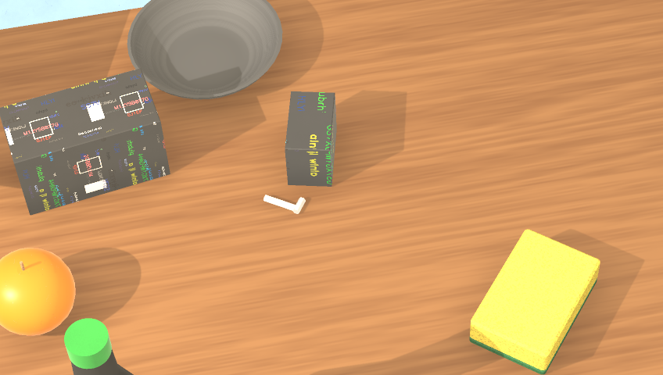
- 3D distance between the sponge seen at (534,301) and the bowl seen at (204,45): 0.42 meters
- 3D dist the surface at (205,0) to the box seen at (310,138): 0.23 meters
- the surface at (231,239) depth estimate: 1.44 meters
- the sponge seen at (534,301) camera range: 1.36 meters
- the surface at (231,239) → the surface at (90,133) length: 0.15 meters
